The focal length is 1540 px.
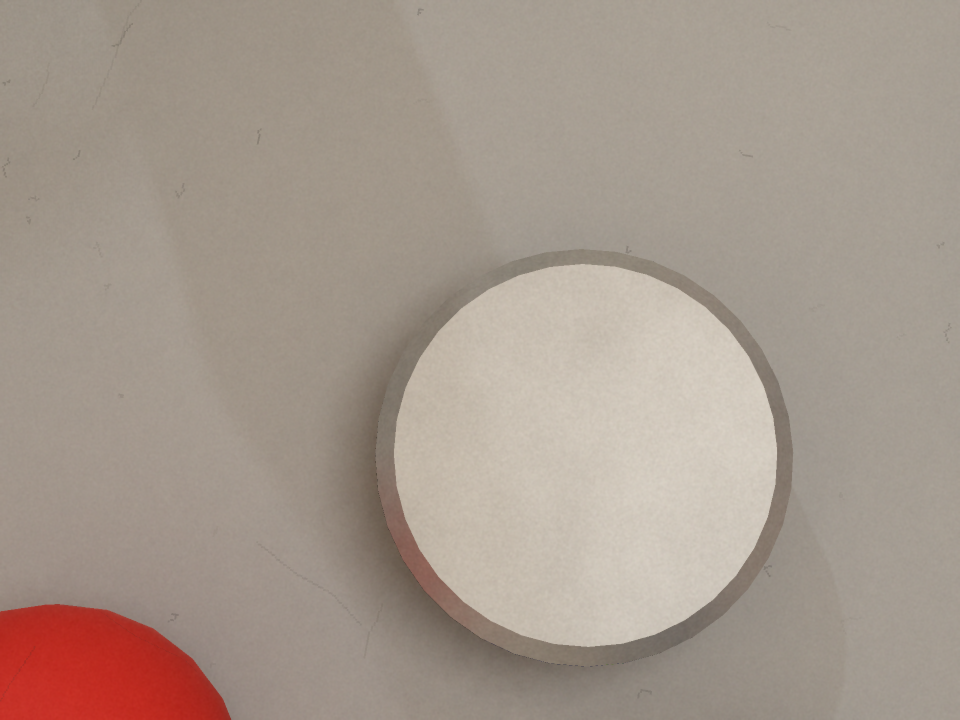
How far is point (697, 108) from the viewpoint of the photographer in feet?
1.17

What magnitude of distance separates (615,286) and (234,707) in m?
0.12

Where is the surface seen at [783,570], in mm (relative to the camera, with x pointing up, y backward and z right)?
(-47, -340, 67)

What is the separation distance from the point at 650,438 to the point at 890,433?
0.07 m

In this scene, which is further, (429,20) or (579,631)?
(429,20)

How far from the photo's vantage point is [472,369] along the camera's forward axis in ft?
1.02

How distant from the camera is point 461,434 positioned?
309mm

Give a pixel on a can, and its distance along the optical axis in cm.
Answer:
(584, 457), 30.8 cm

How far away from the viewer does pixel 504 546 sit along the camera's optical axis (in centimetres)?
30.6

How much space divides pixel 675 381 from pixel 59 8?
0.17 meters

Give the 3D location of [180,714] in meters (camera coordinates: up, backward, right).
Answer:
(-0.066, -0.284, -0.055)

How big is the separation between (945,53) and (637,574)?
14.7cm

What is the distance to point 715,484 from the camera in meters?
0.31

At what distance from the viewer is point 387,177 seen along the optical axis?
353 millimetres

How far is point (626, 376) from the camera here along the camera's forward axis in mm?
311

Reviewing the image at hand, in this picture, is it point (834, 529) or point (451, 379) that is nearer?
point (451, 379)

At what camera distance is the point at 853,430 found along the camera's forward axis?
344mm
